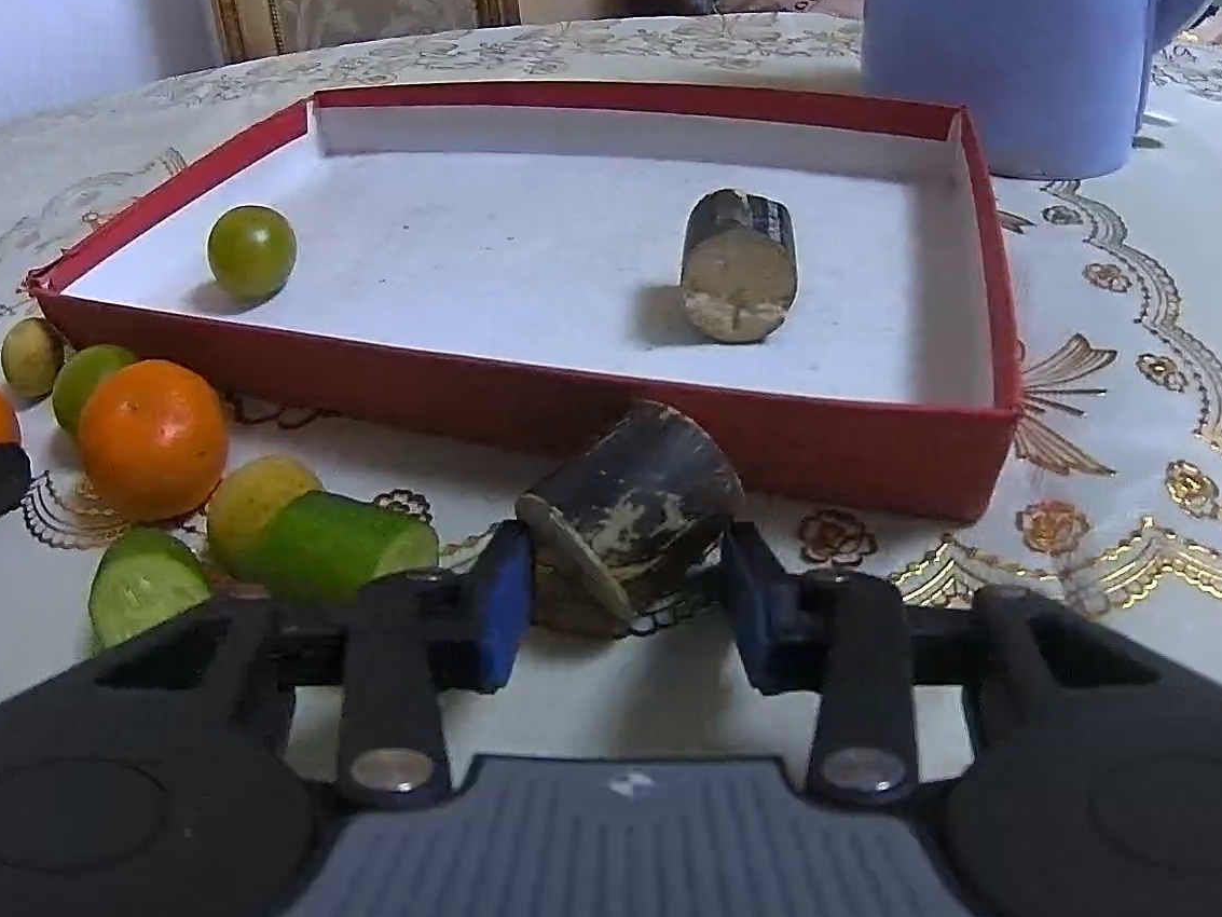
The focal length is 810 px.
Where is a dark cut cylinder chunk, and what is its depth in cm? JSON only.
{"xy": [737, 260], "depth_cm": 22.1}
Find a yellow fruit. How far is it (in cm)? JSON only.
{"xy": [263, 484], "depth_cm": 16.8}
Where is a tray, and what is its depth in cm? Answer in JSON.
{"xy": [485, 275], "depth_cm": 27.8}
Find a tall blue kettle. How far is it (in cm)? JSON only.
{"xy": [1018, 2], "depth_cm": 29.7}
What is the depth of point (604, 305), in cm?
25.5
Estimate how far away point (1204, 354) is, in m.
0.213
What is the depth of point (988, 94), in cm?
32.3
